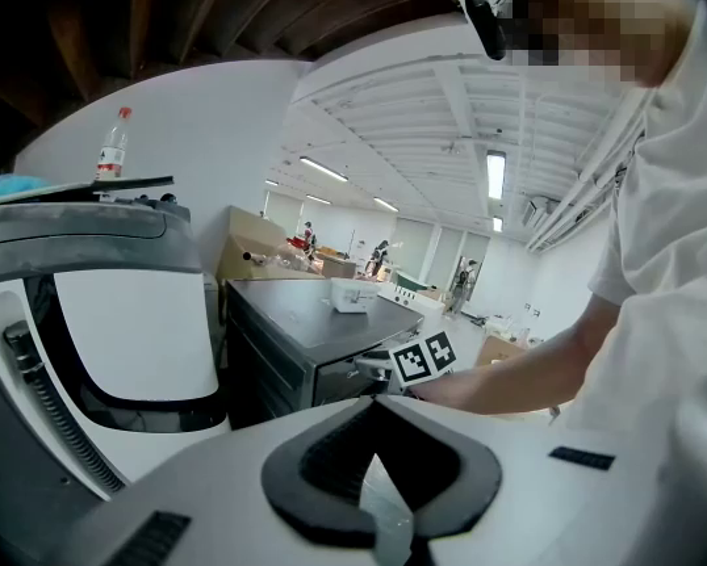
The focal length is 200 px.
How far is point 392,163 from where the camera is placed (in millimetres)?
3292

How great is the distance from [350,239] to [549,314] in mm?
4709

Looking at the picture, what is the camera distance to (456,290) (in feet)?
14.064

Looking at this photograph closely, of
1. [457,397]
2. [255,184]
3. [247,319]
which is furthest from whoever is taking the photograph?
[255,184]

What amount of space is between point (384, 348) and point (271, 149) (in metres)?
1.726

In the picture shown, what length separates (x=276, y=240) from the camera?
141.8cm

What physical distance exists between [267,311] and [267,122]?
1.614m

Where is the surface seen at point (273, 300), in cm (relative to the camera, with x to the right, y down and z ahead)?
(-24.2, 5.0, 58.6)

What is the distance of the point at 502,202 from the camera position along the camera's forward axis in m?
2.840

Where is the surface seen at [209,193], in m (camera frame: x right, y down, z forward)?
(-1.014, -0.631, 1.187)

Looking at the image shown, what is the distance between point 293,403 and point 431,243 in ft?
15.368

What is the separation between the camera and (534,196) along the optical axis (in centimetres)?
215.7

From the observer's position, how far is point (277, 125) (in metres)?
1.352

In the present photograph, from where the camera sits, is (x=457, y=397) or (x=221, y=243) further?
(x=221, y=243)

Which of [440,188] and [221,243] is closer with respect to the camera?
[221,243]

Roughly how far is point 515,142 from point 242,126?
2344 mm

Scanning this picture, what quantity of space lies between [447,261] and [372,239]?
1950 mm

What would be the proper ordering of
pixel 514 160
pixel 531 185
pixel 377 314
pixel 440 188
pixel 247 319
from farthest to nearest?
1. pixel 440 188
2. pixel 531 185
3. pixel 514 160
4. pixel 377 314
5. pixel 247 319

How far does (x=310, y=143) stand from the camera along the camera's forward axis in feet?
10.325

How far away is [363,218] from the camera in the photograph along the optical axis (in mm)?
5170

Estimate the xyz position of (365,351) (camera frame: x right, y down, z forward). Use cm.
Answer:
(2.8, 16.0, 44.8)

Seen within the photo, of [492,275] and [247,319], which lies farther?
[492,275]

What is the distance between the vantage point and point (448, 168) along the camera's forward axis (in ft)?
8.876
